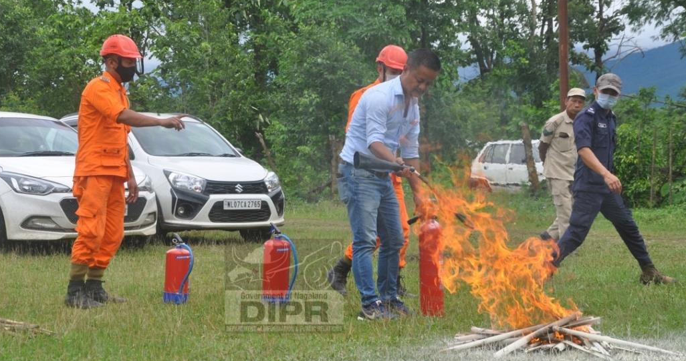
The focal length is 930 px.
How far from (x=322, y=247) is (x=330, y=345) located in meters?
4.45

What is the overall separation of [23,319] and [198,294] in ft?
5.23

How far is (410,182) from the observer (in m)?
7.10

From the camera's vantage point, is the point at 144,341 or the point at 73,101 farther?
the point at 73,101

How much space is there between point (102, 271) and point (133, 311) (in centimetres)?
74

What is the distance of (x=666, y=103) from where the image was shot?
29.0m

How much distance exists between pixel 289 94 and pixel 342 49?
1.81 metres

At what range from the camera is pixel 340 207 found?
19.5 metres

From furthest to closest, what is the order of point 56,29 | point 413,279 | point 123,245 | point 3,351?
point 56,29
point 123,245
point 413,279
point 3,351

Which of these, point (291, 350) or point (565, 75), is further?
point (565, 75)

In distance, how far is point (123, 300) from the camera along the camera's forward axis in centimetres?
755

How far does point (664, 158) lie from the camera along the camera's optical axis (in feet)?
68.7

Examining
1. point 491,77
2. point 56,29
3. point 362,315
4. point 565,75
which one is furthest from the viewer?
point 491,77

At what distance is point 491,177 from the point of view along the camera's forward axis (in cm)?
2576

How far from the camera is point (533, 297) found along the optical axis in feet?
19.8

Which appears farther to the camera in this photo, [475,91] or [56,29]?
[475,91]

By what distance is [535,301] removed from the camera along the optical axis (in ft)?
19.8

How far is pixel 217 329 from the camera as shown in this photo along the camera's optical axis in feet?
20.9

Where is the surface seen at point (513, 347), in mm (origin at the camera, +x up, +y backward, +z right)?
(-977, -5464, 999)

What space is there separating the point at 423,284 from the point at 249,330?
4.60 feet

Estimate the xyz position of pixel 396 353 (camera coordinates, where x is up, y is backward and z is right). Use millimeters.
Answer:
(-1024, -5503, 317)

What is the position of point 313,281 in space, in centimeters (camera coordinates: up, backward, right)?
(-89, -819, -26)

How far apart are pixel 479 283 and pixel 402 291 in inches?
69.6
